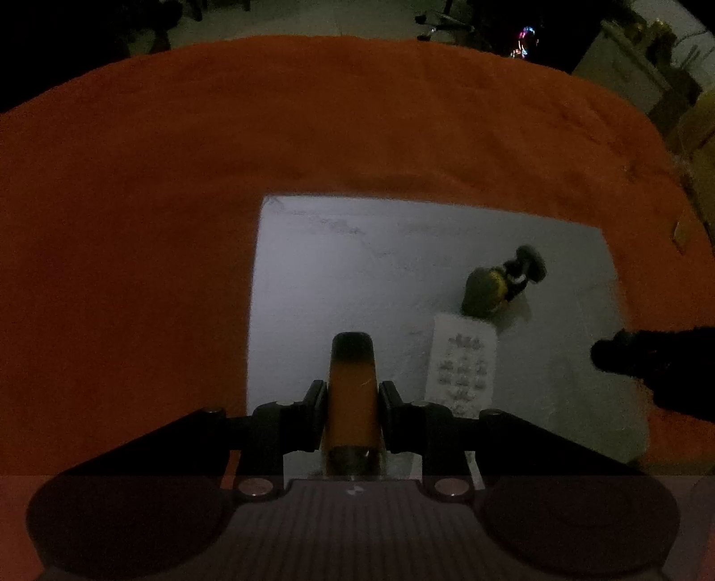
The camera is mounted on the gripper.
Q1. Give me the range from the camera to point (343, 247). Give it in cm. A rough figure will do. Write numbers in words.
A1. twenty-nine centimetres

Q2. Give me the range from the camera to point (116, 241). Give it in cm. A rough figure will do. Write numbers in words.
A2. twenty-eight centimetres

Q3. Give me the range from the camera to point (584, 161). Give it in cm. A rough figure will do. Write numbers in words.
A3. thirty-nine centimetres

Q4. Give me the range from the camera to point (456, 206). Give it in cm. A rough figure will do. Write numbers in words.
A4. thirty-one centimetres

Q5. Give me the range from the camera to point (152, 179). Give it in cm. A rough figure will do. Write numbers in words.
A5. thirty centimetres

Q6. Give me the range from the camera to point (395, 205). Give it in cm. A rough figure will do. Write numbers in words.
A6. thirty centimetres

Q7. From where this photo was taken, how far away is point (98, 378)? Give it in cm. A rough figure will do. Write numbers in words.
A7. twenty-four centimetres

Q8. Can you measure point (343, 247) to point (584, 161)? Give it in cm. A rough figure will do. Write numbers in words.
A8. forty-three centimetres

